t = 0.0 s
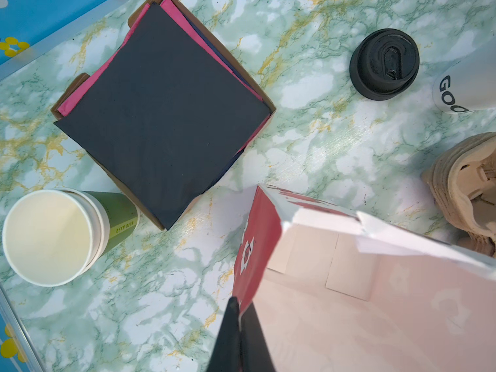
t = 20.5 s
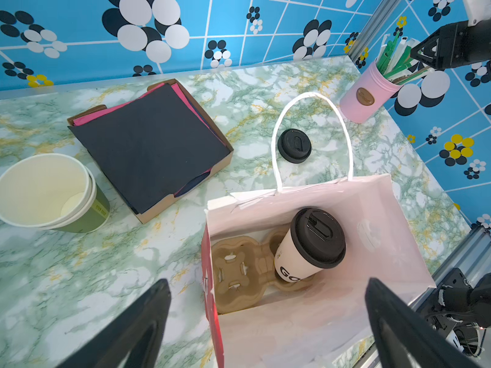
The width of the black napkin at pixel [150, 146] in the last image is 0.179 m.
